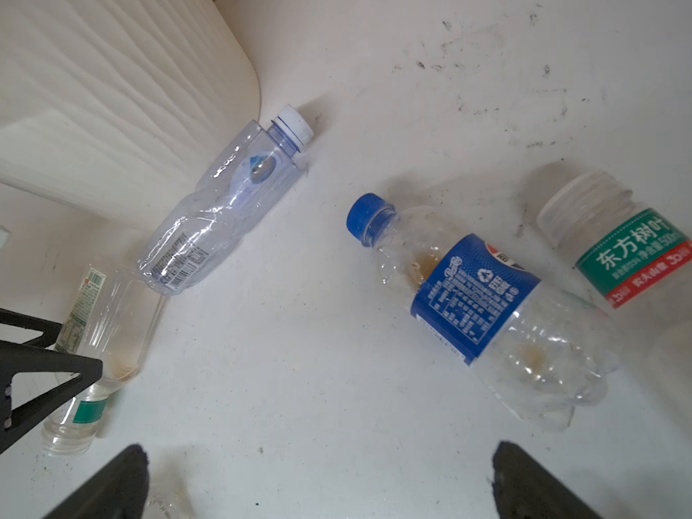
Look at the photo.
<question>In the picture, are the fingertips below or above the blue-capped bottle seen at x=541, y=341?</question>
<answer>below</answer>
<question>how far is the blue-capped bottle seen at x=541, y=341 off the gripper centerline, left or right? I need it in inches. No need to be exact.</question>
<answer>right: 4</answer>
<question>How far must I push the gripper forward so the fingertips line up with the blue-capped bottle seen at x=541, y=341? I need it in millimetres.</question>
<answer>67</answer>
